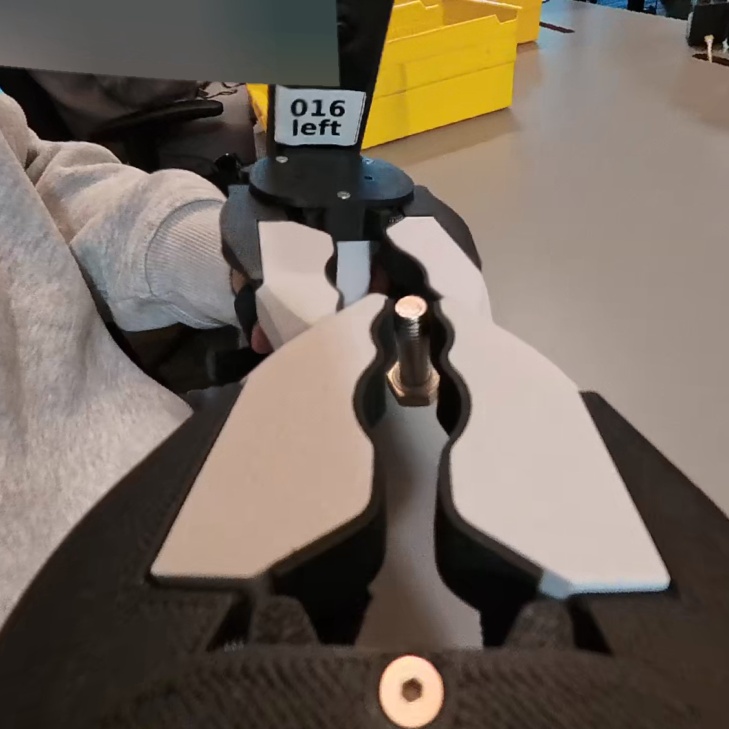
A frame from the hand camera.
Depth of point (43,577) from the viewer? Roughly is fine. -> Looks like 3 in.
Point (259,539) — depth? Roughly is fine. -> I'd say 3 in.
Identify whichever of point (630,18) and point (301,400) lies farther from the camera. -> The more distant is point (630,18).
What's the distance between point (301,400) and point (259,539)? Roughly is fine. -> Just about 1 in.
